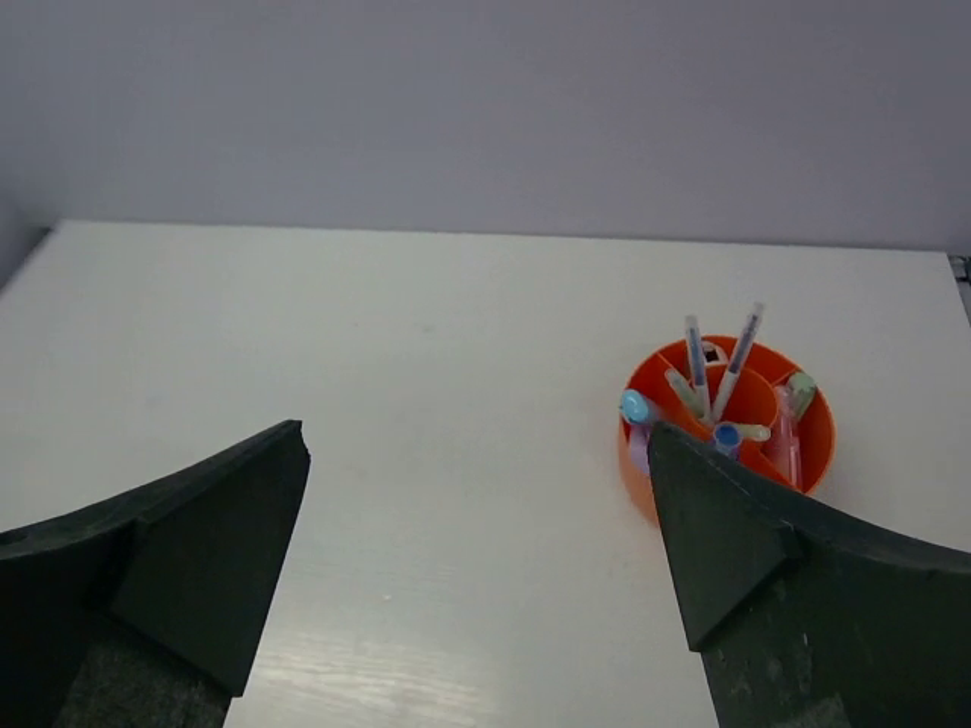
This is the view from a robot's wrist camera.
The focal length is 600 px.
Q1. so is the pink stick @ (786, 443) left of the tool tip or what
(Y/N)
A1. N

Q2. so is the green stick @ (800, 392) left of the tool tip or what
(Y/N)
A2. N

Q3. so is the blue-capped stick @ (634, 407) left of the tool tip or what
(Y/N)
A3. N

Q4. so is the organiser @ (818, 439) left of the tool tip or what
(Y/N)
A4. N

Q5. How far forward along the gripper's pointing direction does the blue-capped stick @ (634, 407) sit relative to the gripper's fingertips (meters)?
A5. 0.157 m or so.

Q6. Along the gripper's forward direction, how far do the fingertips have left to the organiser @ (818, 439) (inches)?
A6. Looks like 5.6 in.

